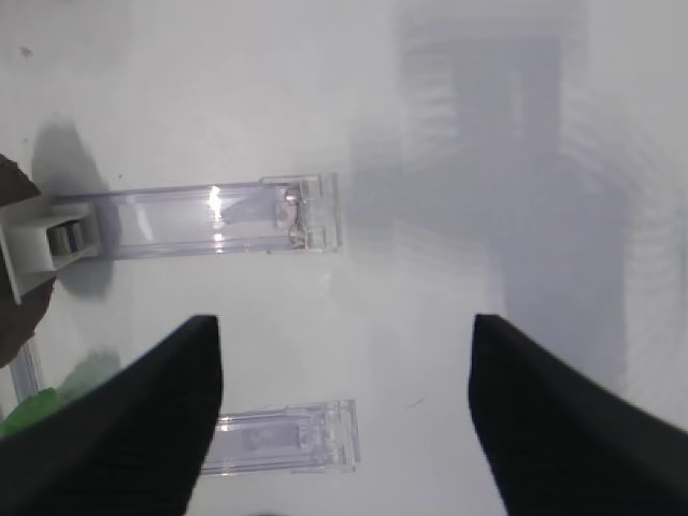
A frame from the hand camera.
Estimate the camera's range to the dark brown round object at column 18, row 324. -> Roughly 22.5 cm.
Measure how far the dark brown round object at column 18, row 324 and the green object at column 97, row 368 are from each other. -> Roughly 6.5 cm.
